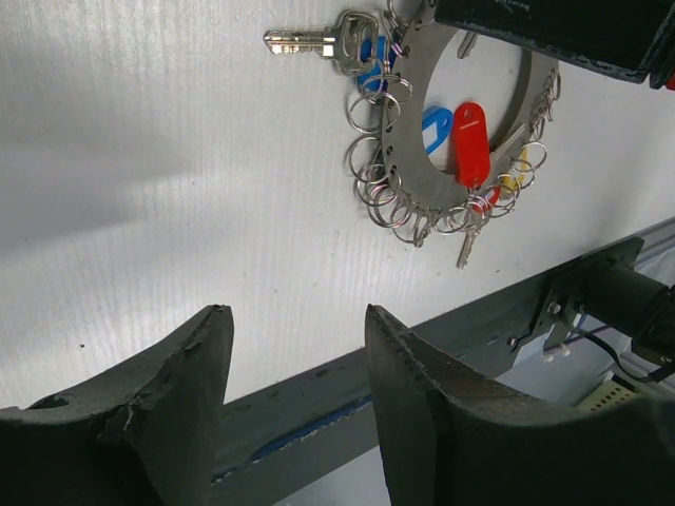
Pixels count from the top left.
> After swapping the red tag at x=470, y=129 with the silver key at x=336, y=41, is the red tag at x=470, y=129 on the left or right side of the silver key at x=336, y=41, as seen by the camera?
Left.
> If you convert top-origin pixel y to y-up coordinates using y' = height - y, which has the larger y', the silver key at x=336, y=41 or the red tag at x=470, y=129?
The silver key.
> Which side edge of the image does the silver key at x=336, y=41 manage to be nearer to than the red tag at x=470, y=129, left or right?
Left.
